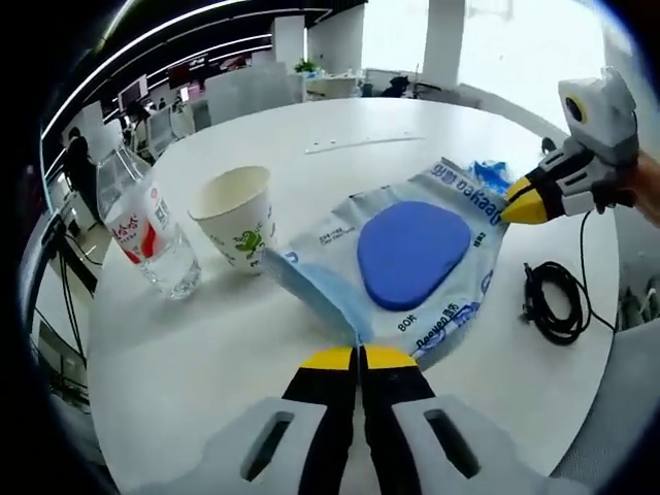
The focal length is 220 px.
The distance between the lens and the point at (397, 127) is 0.496m.
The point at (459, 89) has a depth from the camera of 1.843m.
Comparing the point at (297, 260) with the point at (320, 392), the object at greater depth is the point at (297, 260).
